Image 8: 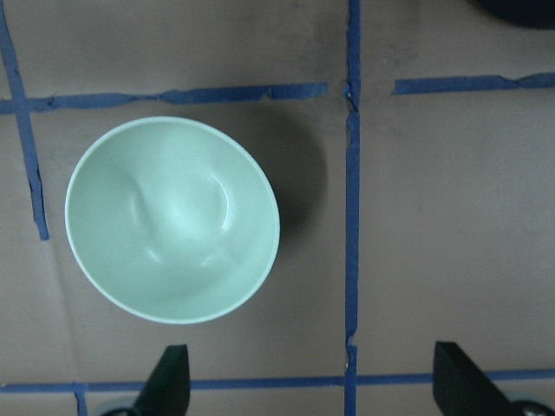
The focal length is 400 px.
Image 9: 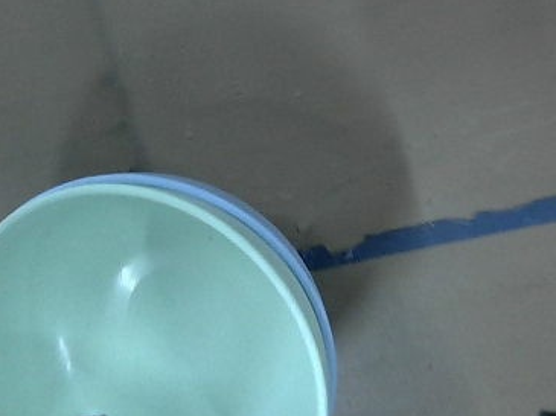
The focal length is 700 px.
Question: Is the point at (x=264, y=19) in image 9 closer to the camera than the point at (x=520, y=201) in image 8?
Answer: yes

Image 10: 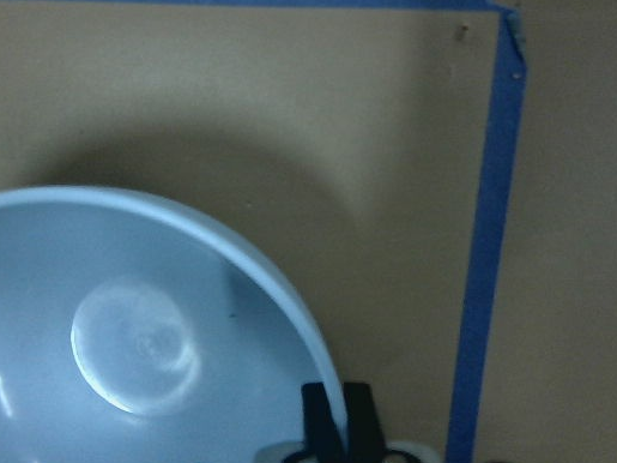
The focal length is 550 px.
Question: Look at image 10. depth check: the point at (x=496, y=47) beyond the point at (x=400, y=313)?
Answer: no

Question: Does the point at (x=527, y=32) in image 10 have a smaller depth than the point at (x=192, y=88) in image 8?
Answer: yes

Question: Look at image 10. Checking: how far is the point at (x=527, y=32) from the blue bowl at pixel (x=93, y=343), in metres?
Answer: about 0.165 m

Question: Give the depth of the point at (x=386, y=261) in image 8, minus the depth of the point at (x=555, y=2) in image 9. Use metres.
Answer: 0.072 m

